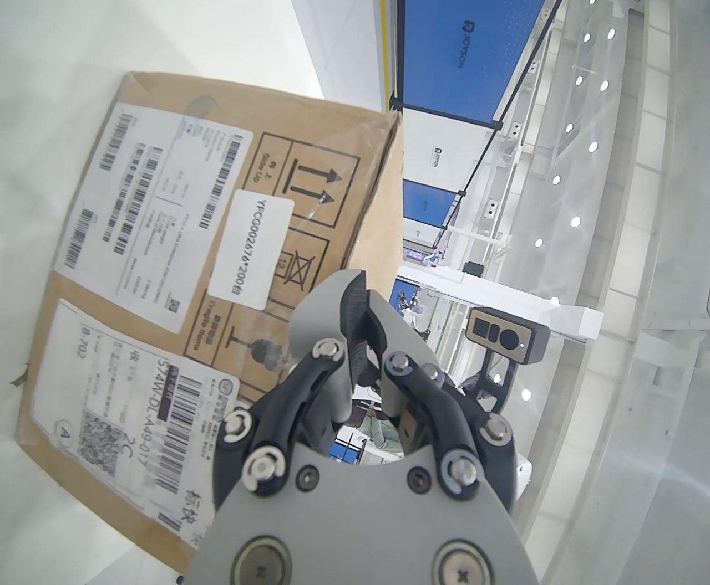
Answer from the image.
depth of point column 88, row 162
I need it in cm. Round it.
13cm.
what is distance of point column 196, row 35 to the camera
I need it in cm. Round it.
16cm.
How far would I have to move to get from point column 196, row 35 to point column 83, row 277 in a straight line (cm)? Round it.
17cm.
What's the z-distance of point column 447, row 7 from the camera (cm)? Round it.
169cm.
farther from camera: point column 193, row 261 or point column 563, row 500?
Point column 563, row 500.
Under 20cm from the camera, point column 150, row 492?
Yep.
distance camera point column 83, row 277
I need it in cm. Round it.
12cm.
